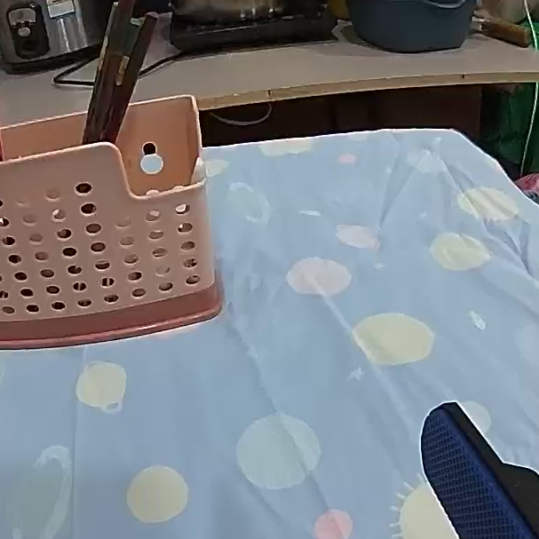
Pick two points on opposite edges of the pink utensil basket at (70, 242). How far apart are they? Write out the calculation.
Physical span: about 15.9 cm
Opposite edges: (51, 118), (91, 341)
Span in the image = sqrt((91 - 51)^2 + (341 - 118)^2) = 227 px
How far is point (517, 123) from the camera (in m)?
0.84
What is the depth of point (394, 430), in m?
0.29
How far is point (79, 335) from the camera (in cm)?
38.6
